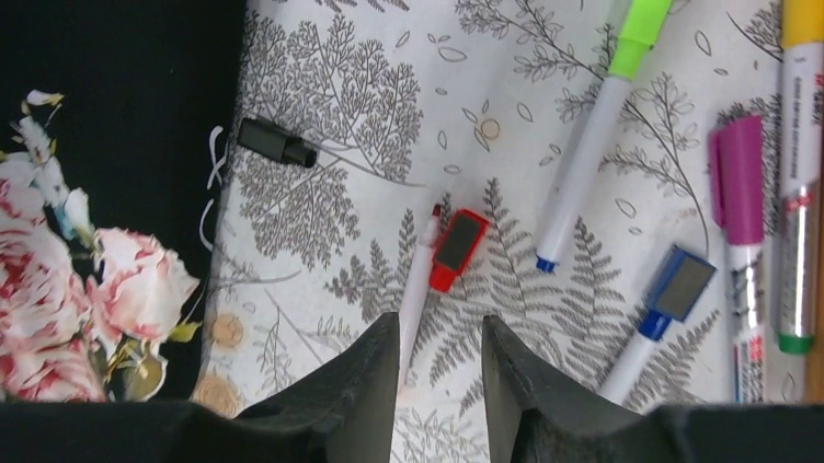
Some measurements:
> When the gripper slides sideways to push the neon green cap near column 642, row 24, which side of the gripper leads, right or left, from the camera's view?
right
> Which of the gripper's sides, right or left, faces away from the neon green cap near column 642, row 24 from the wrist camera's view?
left
